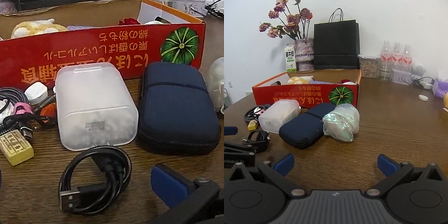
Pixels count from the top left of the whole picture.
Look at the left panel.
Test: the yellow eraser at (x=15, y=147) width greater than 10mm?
Yes

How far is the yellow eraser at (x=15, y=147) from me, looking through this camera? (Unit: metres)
Approximately 0.19m

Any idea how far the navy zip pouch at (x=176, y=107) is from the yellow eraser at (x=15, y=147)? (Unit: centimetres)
Approximately 14cm

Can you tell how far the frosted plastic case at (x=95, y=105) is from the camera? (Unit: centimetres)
Approximately 19cm

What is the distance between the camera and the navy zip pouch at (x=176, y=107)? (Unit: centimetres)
Approximately 20cm

